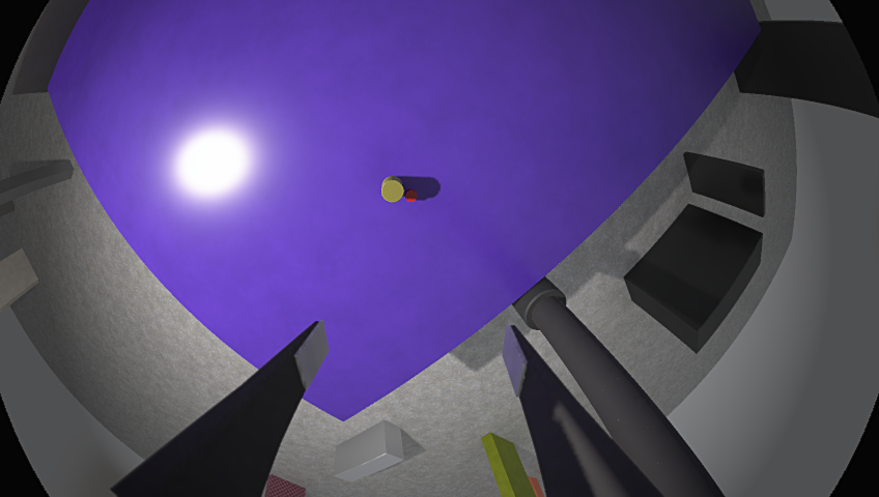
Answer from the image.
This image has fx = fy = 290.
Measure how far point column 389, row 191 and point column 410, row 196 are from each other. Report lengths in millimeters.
43
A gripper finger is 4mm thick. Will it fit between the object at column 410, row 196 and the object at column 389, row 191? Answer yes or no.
yes
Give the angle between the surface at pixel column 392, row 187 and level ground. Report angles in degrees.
1
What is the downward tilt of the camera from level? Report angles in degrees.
66
